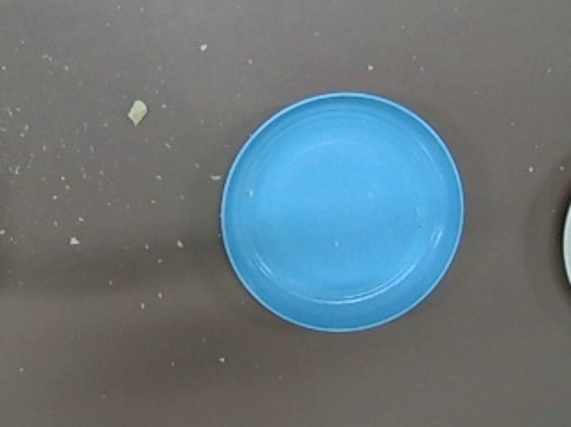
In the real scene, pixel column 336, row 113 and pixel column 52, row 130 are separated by 23.3 centimeters, point to point.
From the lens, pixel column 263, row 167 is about 57.2 centimeters away.
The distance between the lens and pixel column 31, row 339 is 59.0 centimeters.
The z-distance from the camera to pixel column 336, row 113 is 56.7 centimeters.
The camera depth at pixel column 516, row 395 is 64.0 centimeters.
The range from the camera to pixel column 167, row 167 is 57.4 centimeters.
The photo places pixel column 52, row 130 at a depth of 55.9 centimeters.
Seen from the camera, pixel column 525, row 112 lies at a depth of 59.3 centimeters.
